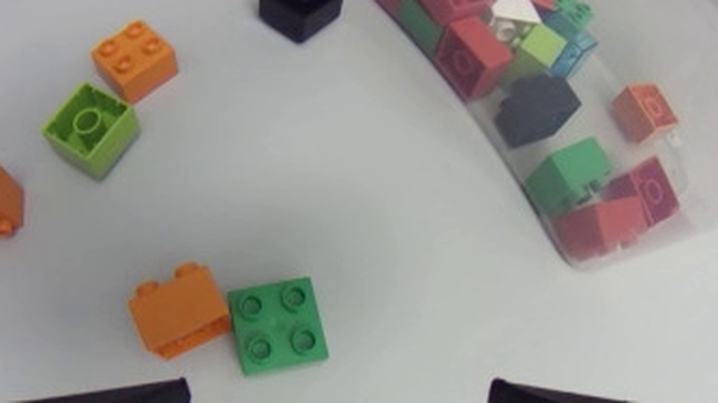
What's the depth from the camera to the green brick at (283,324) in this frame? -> 17.5 cm
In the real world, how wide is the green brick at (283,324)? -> 3.3 cm
